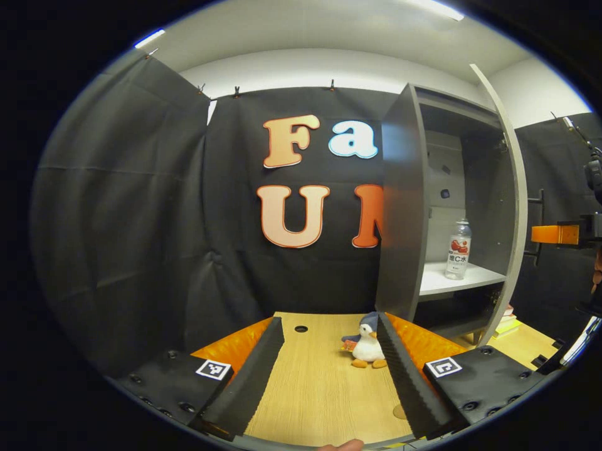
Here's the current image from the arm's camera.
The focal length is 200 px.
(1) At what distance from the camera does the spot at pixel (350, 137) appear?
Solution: Its depth is about 87.2 cm.
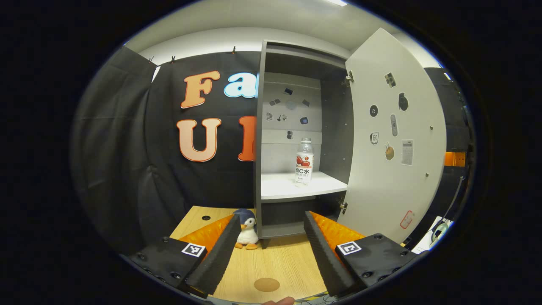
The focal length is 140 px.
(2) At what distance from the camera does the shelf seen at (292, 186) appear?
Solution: Its depth is about 48.5 cm.
